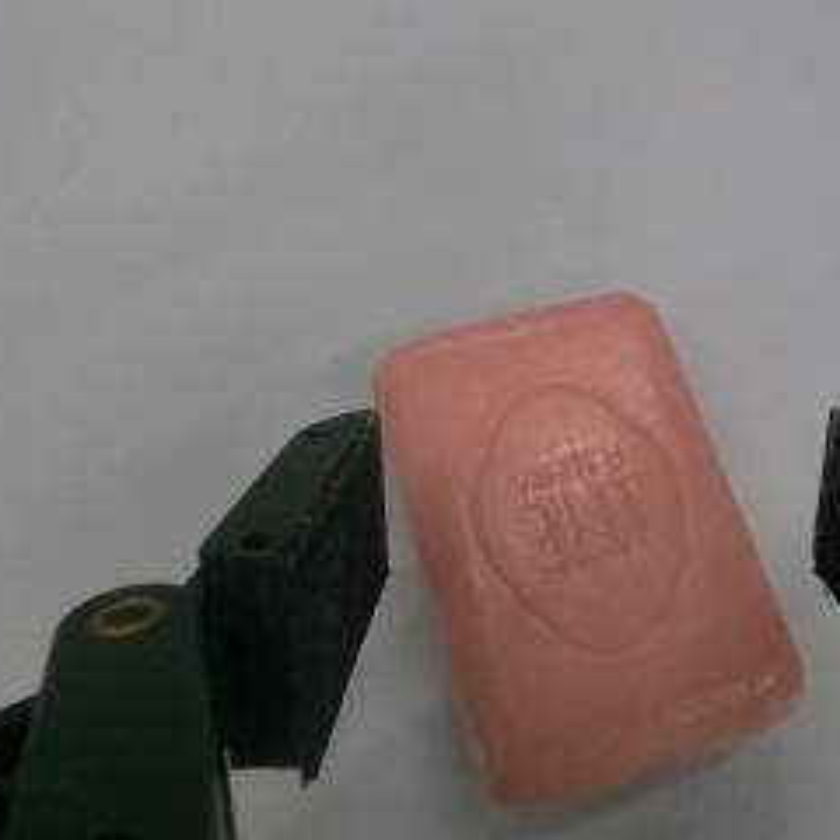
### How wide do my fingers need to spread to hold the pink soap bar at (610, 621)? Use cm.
5.1 centimetres wide.

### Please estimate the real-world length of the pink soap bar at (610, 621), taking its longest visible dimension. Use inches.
It measures roughly 3.0 inches.

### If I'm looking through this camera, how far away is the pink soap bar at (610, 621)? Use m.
The camera is 0.117 metres from the pink soap bar at (610, 621).

